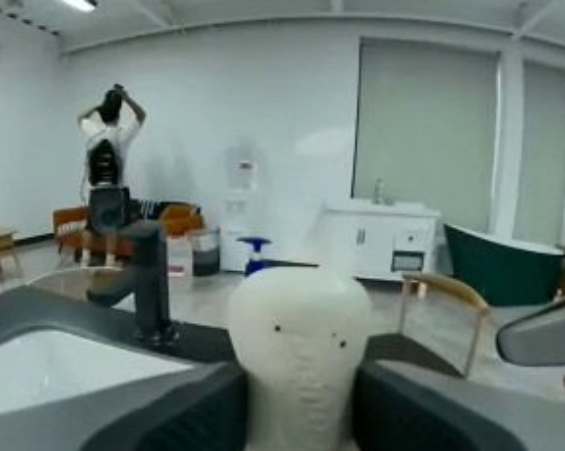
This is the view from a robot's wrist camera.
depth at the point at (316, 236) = 3.0 m.
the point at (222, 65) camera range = 2.9 m.
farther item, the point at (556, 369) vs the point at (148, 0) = The point at (148, 0).
